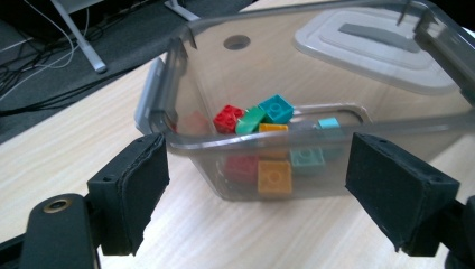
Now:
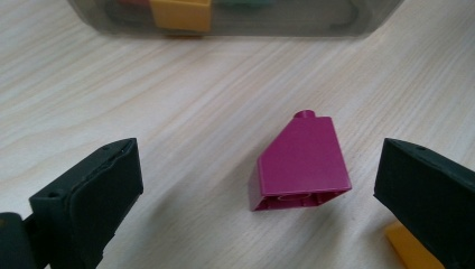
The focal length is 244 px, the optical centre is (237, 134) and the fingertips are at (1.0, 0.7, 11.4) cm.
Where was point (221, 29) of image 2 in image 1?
[296, 195]
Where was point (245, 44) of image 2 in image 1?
[311, 200]
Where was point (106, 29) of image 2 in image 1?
[228, 196]
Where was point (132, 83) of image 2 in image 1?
[249, 235]
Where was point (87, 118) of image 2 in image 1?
[229, 261]
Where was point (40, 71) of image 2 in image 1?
[198, 228]
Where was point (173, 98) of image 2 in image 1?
[274, 244]
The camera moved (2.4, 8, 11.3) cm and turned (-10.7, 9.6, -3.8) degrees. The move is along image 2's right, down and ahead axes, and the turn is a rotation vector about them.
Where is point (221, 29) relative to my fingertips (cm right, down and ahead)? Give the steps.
Match in image 1: (296, 195)
Lens distortion: small
Corrected for the turn = (296, 195) rotated by (10.7, -9.6, 3.8) degrees = (250, 150)
Disparity in y = 150 - 29 = 121 px
Pixels from centre = 150 - 134 = 16 px
Depth = (focal length * move down - pixels from centre * move ahead) / disparity = (244 * 8 - 16 * 11.3) / 121 = (1952 - 180.8) / 121 = 1771.2 / 121 = 14.6 cm
Right of the camera = (x - centre x) * depth / focal length = (221 - 237) * 14.6 / 244 = -1.0 cm
Down from the camera = (y - centre y) * depth / focal length = (29 - 134) * 14.6 / 244 = -6.3 cm
Offset = (right, down, depth) - fingertips = (-1.0, -6.3, 14.6) - (1.0, 0.7, 11.4) = (-2.0, -7.0, 3.2) cm
Would closing now pinch that exact spot? no
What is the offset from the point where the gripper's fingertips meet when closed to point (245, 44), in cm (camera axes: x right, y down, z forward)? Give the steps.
Match in image 1: (311, 200)
Lens distortion: small
Corrected for the turn = (311, 200) rotated by (10.7, -9.6, 3.8) degrees = (264, 155)
Disparity in y = 155 - 44 = 111 px
Pixels from centre = 155 - 134 = 21 px
Depth = (focal length * move down - pixels from centre * move ahead) / disparity = (244 * 8 - 21 * 11.3) / 111 = (1952 - 237.3) / 111 = 1714.7 / 111 = 15.4 cm
Right of the camera = (x - centre x) * depth / focal length = (245 - 237) * 15.4 / 244 = 0.5 cm
Down from the camera = (y - centre y) * depth / focal length = (44 - 134) * 15.4 / 244 = -5.7 cm
Offset = (right, down, depth) - fingertips = (0.5, -5.7, 15.4) - (1.0, 0.7, 11.4) = (-0.5, -6.4, 4.0) cm
Would closing now pinch that exact spot? no
